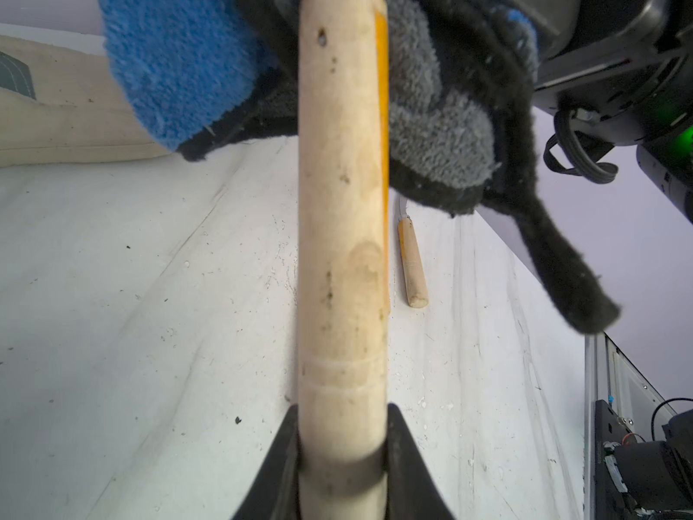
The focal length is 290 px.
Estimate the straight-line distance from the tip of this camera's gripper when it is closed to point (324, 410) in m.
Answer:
0.039

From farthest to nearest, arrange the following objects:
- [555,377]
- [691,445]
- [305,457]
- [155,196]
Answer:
[555,377] → [691,445] → [155,196] → [305,457]

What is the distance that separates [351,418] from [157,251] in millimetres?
230

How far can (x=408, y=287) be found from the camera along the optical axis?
350 mm

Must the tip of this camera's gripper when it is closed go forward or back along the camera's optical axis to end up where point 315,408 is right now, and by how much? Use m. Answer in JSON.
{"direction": "back", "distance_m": 0.033}

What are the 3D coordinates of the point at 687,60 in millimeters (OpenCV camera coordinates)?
(148, -81, 124)

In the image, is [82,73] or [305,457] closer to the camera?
[305,457]

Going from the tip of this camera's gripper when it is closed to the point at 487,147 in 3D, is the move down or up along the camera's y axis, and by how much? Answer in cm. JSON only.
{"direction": "up", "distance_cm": 7.7}

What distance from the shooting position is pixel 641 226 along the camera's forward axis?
1.710 feet

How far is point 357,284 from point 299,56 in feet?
0.164

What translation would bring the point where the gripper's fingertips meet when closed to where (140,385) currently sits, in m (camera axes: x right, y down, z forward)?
(-0.130, 0.025, 0.089)

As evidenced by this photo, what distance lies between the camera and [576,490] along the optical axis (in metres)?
0.336

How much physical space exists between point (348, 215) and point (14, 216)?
0.855 ft

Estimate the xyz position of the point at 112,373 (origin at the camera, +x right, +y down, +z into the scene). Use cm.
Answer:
(-14.4, 6.6, 18.1)

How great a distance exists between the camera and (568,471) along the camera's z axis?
34.6 cm

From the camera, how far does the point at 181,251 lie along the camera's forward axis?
0.241m

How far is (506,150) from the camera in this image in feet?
0.256

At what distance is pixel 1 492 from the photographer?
139 mm

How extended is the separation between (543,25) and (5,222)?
0.303m

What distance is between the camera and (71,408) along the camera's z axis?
164mm

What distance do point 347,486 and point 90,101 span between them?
1.134ft

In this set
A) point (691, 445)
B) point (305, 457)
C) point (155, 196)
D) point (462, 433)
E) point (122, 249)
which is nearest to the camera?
point (305, 457)

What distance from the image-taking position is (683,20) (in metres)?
0.077

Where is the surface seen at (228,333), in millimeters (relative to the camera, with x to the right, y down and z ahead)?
(-91, 53, 228)

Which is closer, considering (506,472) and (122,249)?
(122,249)

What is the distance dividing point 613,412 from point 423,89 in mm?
603

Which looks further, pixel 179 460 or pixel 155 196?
pixel 155 196
